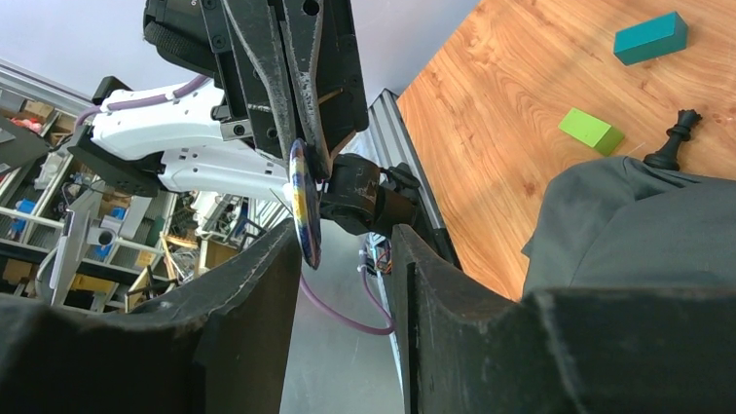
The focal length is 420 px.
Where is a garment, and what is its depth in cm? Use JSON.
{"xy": [645, 226], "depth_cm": 29.9}
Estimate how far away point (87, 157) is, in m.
0.438
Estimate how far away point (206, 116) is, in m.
0.369
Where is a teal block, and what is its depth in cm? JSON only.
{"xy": [653, 38], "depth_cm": 36.7}
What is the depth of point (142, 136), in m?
0.414
